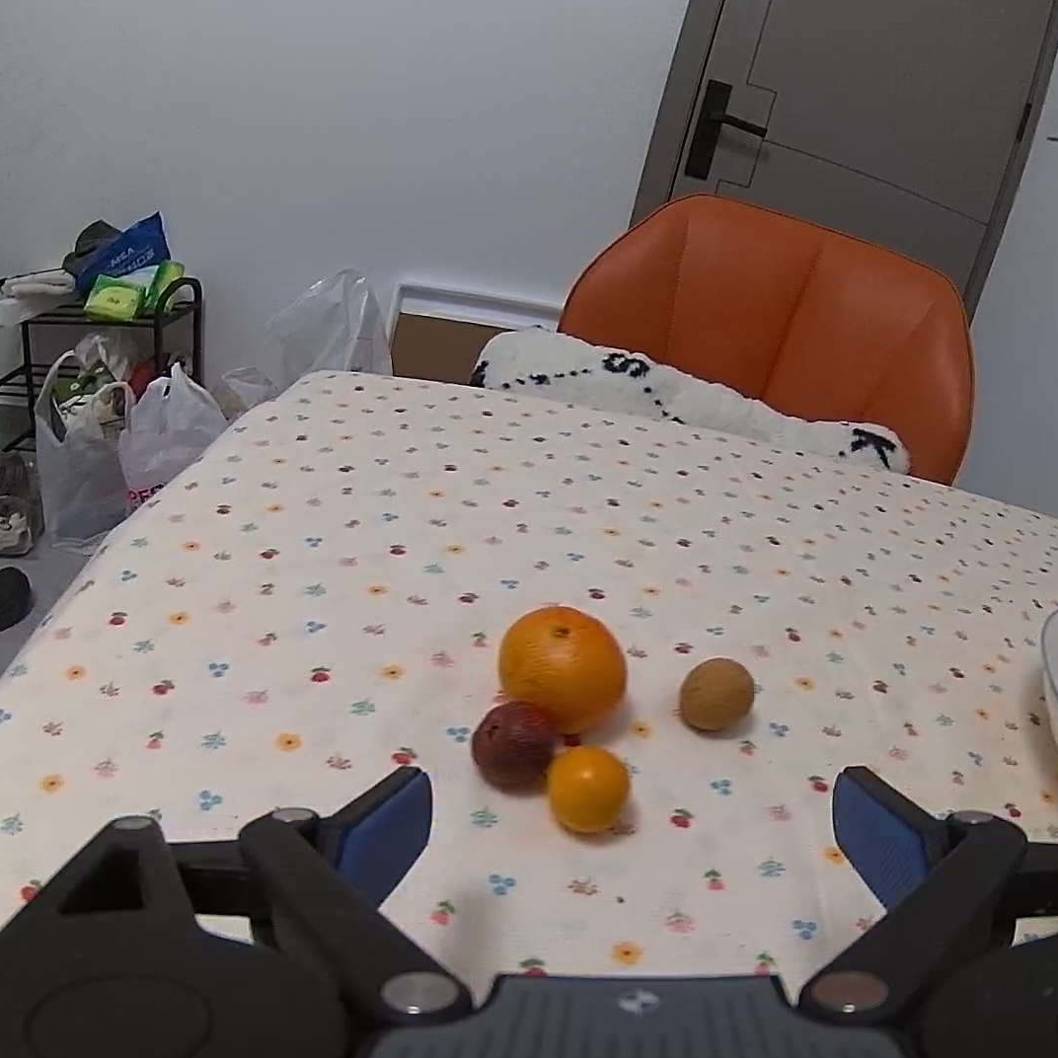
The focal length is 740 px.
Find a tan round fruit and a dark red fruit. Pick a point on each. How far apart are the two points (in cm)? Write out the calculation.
Tan round fruit: at (717, 690), depth: about 25.3 cm
Dark red fruit: at (514, 738), depth: about 21.0 cm
Offset across the image: about 6.4 cm
Depth offset = 25.3 - 21.0 = 4.3 cm
Distance = sqrt(offset across the image^2 + depth offset^2) = sqrt(6.4^2 + 4.3^2) = 7.7 cm
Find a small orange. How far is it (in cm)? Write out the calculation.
Position in the image: (585, 783)
Edge pixels: (587, 746), (587, 833)
Apparent span = 833 - 746 = 87 px
Actual span: about 2.5 cm
Distance from the camera = focal length * actual span / apparent span = 740 * 2.5 / 87 = 21.3 cm
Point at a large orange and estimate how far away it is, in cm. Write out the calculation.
Position in the image: (564, 662)
Edge pixels: (507, 630), (620, 701)
Apparent span = sqrt((620 - 507)^2 + (701 - 630)^2) = 133 px
Actual span: about 4.3 cm
Distance from the camera = focal length * actual span / apparent span = 740 * 4.3 / 133 = 23.9 cm
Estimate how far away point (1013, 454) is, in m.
1.45
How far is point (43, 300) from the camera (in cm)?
119.8
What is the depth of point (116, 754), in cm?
18.2
